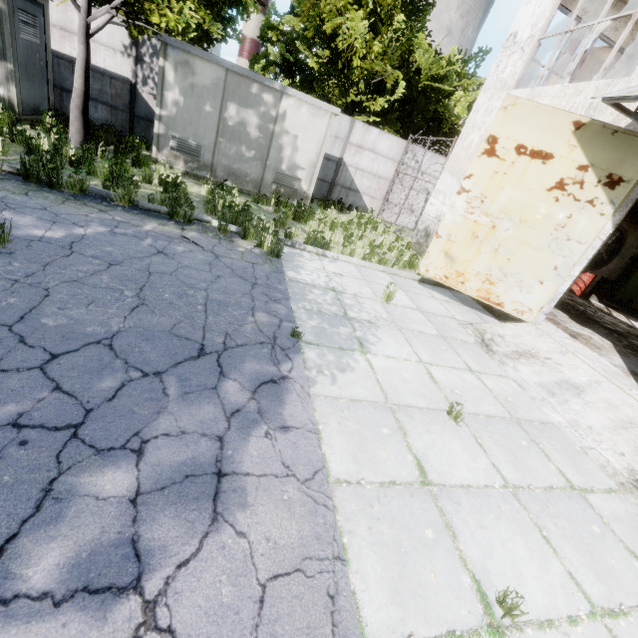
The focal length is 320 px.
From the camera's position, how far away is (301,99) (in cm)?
1027

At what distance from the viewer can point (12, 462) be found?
79.4 inches

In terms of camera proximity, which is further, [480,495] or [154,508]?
[480,495]

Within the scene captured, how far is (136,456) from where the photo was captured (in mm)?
2301

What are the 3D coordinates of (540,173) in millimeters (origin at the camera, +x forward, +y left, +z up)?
(6379, -4435, 2900)

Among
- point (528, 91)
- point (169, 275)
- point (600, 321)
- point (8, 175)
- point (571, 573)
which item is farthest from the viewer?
point (600, 321)

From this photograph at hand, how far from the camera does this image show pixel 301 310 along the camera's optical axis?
5082 mm

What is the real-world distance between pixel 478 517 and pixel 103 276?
493cm

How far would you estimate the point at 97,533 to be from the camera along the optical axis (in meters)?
1.85

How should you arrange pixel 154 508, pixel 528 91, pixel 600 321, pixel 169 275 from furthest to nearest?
pixel 600 321
pixel 528 91
pixel 169 275
pixel 154 508

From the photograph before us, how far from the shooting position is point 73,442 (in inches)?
88.2

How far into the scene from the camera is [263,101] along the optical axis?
1019 centimetres

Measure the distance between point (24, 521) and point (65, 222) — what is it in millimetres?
4764

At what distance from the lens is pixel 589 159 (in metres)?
6.03

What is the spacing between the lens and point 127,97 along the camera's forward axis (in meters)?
12.4

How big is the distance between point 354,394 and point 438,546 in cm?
162

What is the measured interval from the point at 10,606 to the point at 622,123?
10.3 metres

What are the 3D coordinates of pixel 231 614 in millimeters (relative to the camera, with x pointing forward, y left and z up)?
(1744, 477, -1616)

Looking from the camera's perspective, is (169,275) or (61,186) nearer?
(169,275)

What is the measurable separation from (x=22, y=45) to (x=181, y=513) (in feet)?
44.7

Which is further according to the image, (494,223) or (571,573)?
(494,223)

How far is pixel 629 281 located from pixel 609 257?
159 centimetres

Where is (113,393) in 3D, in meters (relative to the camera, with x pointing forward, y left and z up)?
(2.68, 1.73, -0.62)
